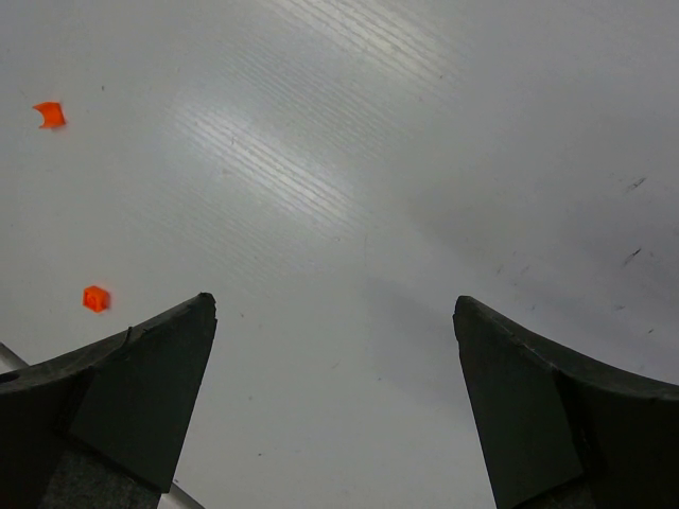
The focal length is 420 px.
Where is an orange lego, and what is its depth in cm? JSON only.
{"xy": [96, 297], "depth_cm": 33.1}
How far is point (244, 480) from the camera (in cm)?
34.4
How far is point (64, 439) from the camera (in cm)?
7.2
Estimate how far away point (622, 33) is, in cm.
19.0
